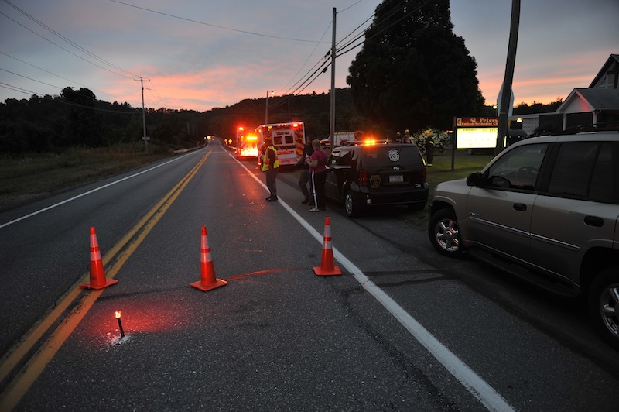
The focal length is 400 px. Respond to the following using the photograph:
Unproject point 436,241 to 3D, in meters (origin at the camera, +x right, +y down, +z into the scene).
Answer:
(1.99, 0.55, 6.27)

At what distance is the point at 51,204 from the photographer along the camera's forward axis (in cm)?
1240

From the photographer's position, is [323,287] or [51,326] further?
[323,287]

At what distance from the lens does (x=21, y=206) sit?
1253 centimetres

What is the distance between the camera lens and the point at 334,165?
10.4 meters

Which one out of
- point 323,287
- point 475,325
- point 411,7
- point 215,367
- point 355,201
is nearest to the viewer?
point 215,367

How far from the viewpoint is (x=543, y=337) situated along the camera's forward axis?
3.63 metres

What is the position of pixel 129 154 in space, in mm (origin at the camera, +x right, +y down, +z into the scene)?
(-22628, -6472, 50531)

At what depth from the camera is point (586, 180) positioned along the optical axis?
3.76 meters

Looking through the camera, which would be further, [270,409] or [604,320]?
[604,320]

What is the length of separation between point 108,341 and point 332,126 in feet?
66.6

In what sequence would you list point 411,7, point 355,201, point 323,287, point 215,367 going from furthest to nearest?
point 411,7 → point 355,201 → point 323,287 → point 215,367

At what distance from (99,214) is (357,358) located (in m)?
9.25

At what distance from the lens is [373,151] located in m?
8.98

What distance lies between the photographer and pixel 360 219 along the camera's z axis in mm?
9242

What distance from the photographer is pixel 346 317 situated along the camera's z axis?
160 inches

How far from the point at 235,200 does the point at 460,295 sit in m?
8.94

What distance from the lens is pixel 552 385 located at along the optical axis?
2912 mm

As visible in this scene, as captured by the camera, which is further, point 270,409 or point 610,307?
point 610,307

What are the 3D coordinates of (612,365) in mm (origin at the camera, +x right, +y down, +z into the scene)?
(2380, 1249, 3156)

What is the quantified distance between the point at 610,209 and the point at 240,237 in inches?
224

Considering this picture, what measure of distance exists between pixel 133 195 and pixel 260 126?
36.2 feet

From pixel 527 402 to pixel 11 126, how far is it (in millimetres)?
70080
